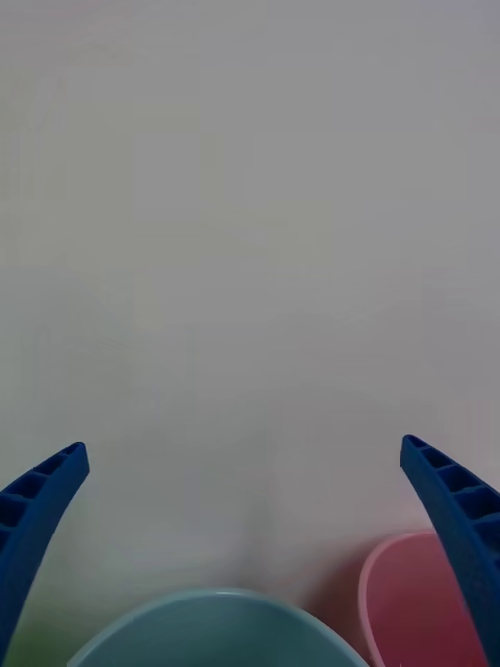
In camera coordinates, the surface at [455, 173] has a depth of 247 mm.
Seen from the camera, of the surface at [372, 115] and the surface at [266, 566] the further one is the surface at [266, 566].
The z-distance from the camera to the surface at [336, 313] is 241 mm.
